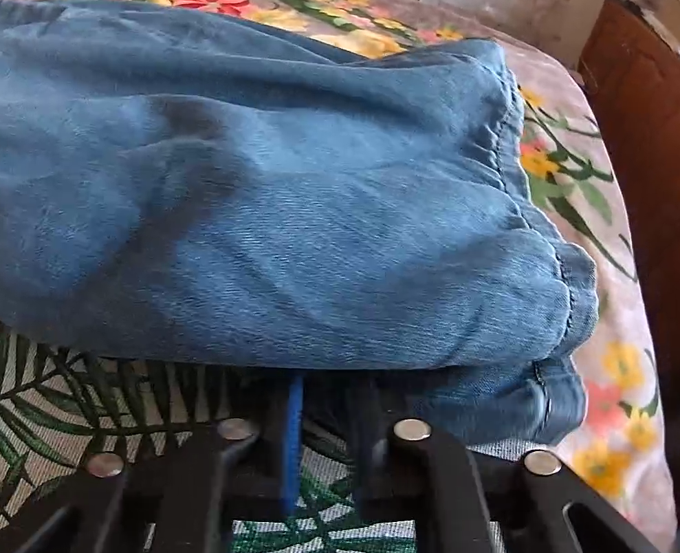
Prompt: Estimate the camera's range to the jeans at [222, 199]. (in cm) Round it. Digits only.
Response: 10

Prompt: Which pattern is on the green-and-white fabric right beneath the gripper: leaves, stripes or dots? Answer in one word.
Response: Leaves

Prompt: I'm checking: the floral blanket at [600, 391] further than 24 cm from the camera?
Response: yes

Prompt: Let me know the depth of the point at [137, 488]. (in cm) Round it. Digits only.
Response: 6

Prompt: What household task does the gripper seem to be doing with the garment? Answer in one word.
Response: Folding

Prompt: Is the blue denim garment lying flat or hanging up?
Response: The denim garment is lying flat.

